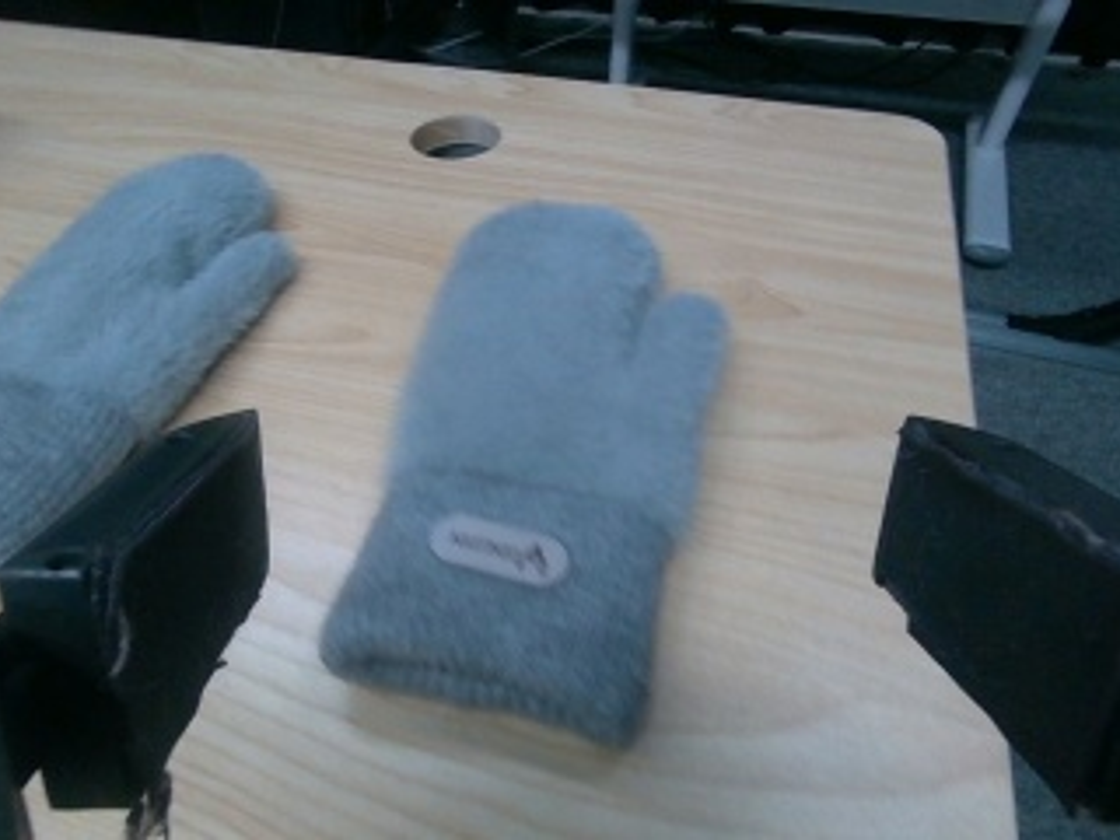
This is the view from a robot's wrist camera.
Please work out how wide the labelled mitten is.
A. 5.3 cm
B. 9.4 cm
=> B. 9.4 cm
Quick check: how far is the labelled mitten at (540, 456) from the small oval label at (498, 554)?
A. 1.0 cm
B. 3.8 cm
C. 7.2 cm
D. 2.0 cm
=> B. 3.8 cm
